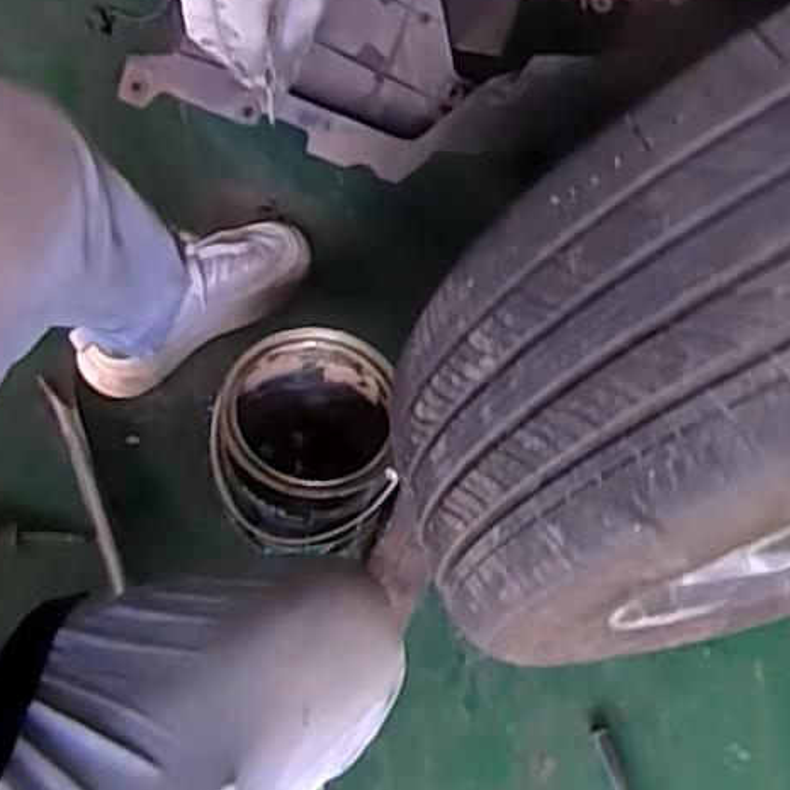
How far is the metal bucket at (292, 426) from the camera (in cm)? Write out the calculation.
Opposite edges: (303, 327), (303, 553)
True size ≈ 21.0 cm
Size in pixels = 553 - 327 = 226 px
Focal length ≈ 980 px
Depth = focal length · true size / size in pixels = 980 · 21.0 / 226 = 91.1 cm
